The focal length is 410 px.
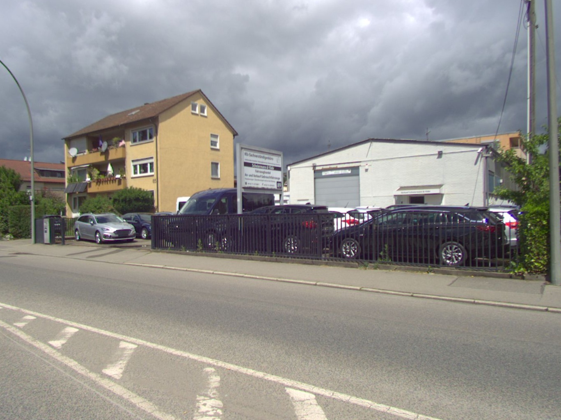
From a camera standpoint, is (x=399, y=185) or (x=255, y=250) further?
(x=399, y=185)

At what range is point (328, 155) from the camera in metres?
34.2

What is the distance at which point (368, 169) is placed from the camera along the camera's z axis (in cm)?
3240

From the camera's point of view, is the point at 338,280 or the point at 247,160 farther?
the point at 247,160

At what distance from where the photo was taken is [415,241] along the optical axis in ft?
33.5

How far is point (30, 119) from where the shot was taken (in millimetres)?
20426

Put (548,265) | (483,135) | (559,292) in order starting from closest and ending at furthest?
(559,292), (548,265), (483,135)

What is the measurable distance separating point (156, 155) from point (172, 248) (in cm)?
1784

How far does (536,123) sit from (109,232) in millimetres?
16950

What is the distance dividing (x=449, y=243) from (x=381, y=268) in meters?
1.63

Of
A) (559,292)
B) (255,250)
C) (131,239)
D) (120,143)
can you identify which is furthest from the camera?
(120,143)

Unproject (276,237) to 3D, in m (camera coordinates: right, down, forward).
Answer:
(-0.13, 0.79, 12.31)

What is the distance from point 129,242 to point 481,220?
1613cm

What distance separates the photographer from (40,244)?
20.0 m

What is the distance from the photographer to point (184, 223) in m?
14.6

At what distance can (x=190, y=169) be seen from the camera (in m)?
35.7

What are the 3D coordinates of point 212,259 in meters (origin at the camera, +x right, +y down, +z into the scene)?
(-2.22, 1.55, 13.14)

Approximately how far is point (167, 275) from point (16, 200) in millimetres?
19677

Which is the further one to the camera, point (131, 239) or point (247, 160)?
point (131, 239)

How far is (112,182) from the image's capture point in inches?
1400

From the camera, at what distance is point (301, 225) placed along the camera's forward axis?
12.0 meters

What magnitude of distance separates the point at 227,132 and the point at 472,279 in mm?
33777

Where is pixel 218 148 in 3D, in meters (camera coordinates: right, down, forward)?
(-6.05, -5.71, 39.02)
